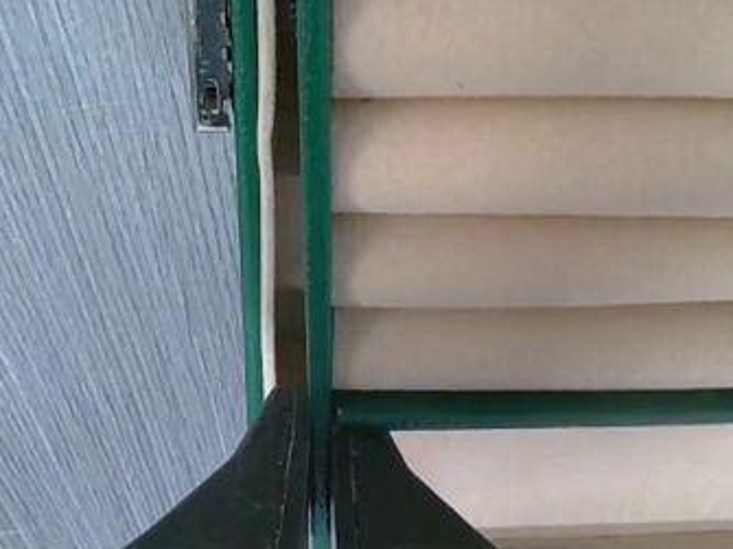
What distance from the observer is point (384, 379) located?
132 millimetres

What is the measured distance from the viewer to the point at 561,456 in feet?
0.55

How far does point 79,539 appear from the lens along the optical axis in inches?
11.49

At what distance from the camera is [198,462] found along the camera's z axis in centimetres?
27.3

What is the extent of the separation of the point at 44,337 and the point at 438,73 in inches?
6.53

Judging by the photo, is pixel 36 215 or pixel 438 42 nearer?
pixel 438 42

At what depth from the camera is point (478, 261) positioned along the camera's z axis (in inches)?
4.76

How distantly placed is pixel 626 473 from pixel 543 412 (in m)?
0.05

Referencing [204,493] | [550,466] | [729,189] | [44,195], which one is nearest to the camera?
[204,493]

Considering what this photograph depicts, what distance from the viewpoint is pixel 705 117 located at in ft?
0.37

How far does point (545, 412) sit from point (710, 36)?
0.201 feet

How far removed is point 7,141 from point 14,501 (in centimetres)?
13.6

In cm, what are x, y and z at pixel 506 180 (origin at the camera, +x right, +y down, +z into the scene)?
(1.8, -1.2, 11.2)

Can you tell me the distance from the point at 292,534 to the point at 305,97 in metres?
0.05

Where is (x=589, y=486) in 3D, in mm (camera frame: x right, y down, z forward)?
(46, 44, 175)

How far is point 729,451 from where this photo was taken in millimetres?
172

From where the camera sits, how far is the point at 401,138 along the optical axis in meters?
0.11

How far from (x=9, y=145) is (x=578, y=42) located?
0.14m

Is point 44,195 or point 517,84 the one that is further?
point 44,195

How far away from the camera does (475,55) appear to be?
102 mm

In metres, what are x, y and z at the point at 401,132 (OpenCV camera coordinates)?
(0.004, -0.018, 0.108)

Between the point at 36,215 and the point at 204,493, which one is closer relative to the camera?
the point at 204,493

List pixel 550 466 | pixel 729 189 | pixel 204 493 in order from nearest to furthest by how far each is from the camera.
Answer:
1. pixel 204 493
2. pixel 729 189
3. pixel 550 466
